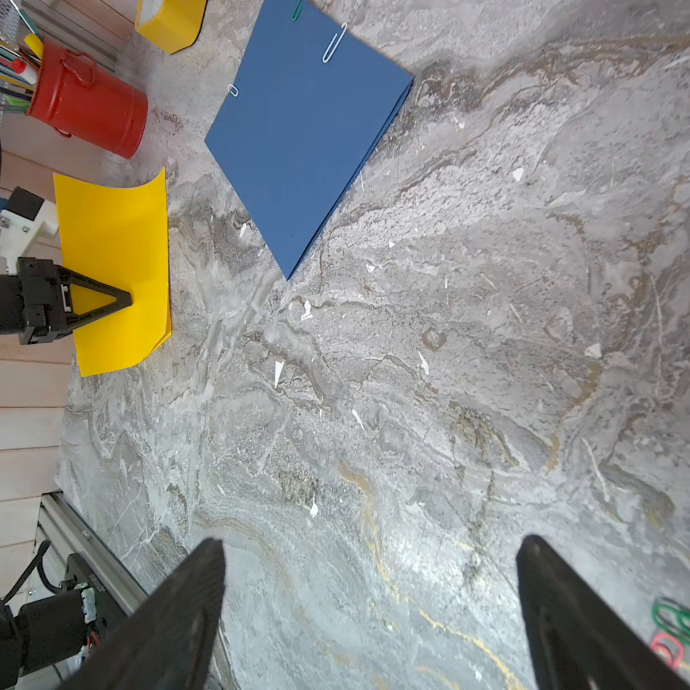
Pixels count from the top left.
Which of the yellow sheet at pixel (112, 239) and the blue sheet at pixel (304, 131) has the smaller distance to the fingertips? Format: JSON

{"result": "blue sheet"}

